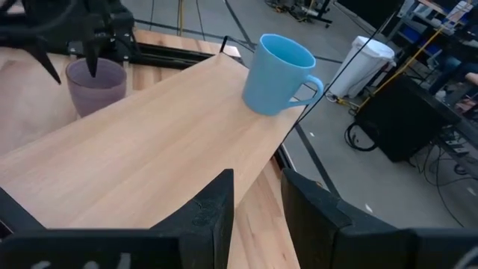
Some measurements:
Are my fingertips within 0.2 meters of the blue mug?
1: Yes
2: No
2
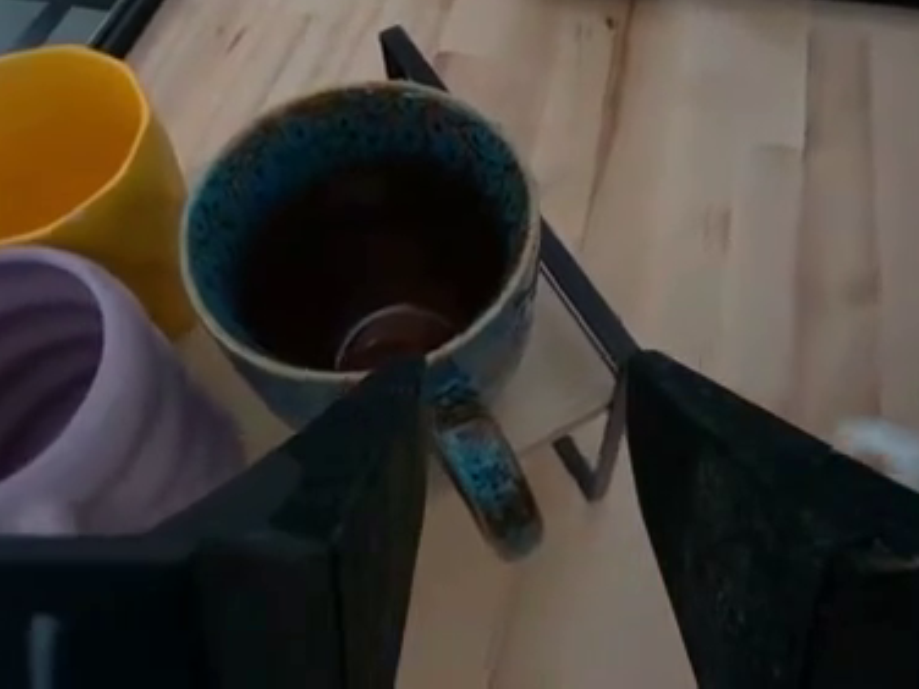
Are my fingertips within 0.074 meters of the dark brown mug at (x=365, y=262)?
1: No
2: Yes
1
